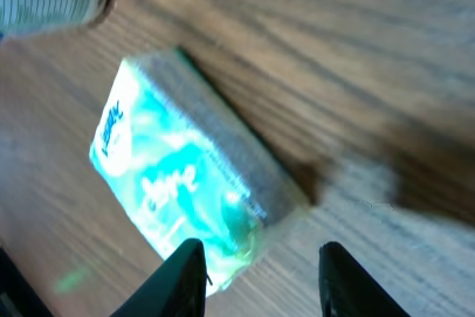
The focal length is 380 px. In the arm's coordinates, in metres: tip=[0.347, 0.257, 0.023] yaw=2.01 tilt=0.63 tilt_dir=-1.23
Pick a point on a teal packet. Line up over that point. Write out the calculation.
Teal packet: at (202, 187)
Going straight down, the gripper lands at: (325, 201)
Error right in the picture ≈ -0.031 m
Error up in the picture ≈ 0.006 m
Picture right, in the arm's axes = (cos(yaw), sin(yaw)) = (cos(2.01), sin(2.01)) = (-0.425, 0.905)
Picture up, in the arm's axes = (-sin(yaw), cos(yaw)) = (-0.905, -0.425)
Move = error right × picture right + error up × picture up = -0.031 × (-0.425, 0.905) + 0.006 × (-0.905, -0.425) = (0.008, -0.031) m
Goal = tip + move = (0.347, 0.257) + (0.008, -0.031) = (0.355, 0.226) m
Length of the move = √(0.008² + (-0.031)²) = 0.032 m
Already lined up (within 0.02 m)? 0.032 ≥ 0.02, so no
